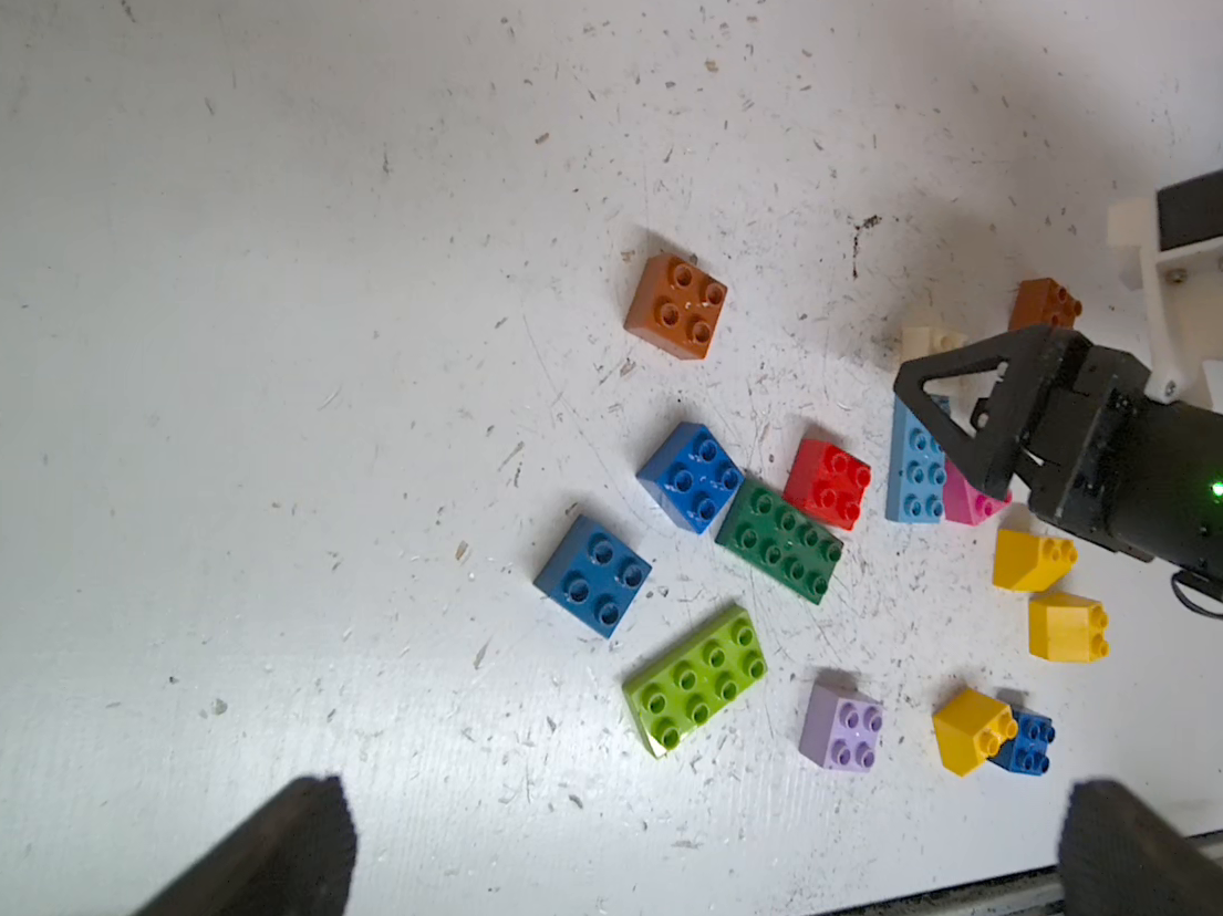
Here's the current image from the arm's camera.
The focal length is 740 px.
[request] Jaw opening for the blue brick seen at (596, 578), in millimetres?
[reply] roughly 36 millimetres
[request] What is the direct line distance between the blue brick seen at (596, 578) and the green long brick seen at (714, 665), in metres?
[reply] roughly 0.073 metres
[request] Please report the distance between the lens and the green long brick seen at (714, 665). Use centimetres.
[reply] roughly 32.1 centimetres
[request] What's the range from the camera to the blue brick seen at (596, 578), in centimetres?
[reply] roughly 28.6 centimetres
